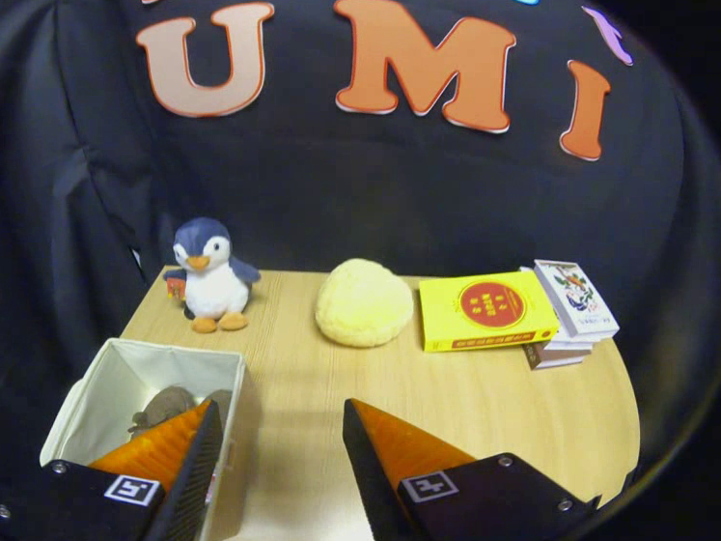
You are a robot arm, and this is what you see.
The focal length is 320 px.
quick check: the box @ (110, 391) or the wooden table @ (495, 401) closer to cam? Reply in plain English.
the box

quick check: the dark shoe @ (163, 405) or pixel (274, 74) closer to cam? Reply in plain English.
the dark shoe @ (163, 405)

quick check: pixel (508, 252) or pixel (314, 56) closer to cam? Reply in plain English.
pixel (314, 56)

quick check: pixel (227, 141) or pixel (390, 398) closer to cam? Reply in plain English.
pixel (390, 398)

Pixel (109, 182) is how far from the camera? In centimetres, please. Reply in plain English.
The camera is 62.5 cm from pixel (109, 182).

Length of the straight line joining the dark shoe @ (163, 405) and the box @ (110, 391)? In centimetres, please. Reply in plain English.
Estimated: 7.5 cm.

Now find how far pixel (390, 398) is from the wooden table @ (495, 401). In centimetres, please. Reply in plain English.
It comes to 19.0 cm.

